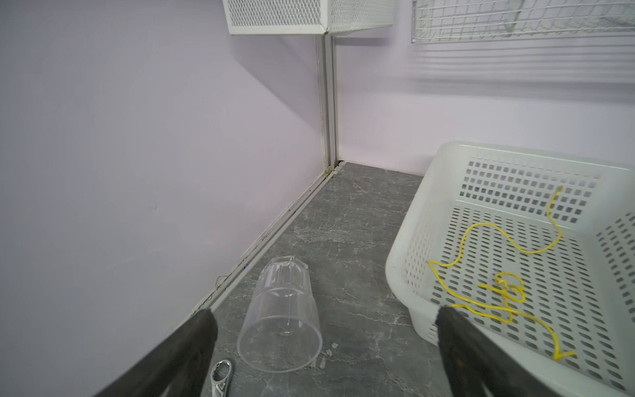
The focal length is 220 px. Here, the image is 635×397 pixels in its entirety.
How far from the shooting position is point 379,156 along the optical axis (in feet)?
1.938

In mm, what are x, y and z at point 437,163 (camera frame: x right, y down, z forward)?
(183, -47, 356)

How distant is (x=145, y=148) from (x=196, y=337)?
0.237 m

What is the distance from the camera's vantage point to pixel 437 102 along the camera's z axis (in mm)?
473

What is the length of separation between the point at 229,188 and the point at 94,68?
0.191 meters

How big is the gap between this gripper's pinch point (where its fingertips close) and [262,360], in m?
0.205

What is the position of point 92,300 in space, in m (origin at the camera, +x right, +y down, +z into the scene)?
(-0.232, 0.099, 0.226)

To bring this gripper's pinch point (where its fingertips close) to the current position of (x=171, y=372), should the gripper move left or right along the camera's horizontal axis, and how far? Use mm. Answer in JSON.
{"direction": "left", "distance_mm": 47}

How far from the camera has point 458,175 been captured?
415 mm

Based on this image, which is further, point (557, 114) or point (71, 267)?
point (557, 114)

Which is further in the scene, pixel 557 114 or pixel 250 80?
pixel 557 114

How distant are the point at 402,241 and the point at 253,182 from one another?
0.898 ft

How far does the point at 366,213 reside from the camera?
1.436 feet

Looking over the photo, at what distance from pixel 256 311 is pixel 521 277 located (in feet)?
1.104

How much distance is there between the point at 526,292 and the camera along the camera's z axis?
0.924 ft

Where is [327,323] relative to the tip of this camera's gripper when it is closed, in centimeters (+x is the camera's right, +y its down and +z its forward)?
(0.8, 9.8, 18.4)

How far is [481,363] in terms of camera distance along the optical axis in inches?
2.73

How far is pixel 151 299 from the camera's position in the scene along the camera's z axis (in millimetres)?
279

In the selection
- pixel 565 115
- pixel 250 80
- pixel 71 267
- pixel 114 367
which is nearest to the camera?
pixel 71 267

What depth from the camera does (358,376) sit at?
23.4 centimetres

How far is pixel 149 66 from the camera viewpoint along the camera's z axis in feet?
0.762

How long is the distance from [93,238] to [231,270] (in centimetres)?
21.4

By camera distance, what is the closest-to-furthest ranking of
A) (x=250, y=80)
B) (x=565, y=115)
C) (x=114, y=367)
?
1. (x=114, y=367)
2. (x=250, y=80)
3. (x=565, y=115)

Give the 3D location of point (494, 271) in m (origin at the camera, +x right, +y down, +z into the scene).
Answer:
(0.237, 0.097, 0.306)

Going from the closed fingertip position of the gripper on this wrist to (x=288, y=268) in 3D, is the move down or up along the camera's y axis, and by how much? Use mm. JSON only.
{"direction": "down", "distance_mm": 33}

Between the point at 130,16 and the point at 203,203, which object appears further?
the point at 203,203

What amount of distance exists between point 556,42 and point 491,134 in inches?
6.01
